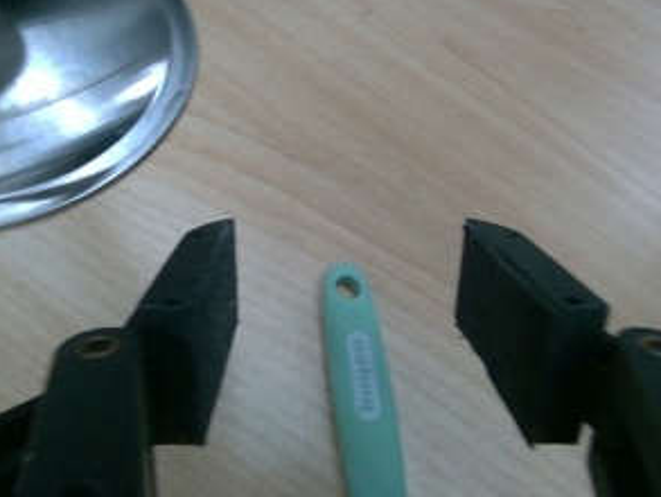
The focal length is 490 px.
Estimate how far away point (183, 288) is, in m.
0.075
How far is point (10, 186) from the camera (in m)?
0.154
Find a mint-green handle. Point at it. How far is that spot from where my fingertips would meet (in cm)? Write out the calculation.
Where the fingertips would meet: pixel (346, 254), depth ~ 11.2 cm
Mint-green handle: pixel (359, 385), depth ~ 13.9 cm
Ahead = object depth - fingertip depth = 13.9 - 11.2 = 2.7 cm
Right of the fingertips ~ 0.6 cm
Down from the fingertips ~ 3.9 cm
Total distance = sqrt(ahead**2 + right**2 + down**2) = sqrt(2.7**2 + 0.6**2 + 3.9**2) = 4.8 cm
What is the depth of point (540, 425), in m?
0.075
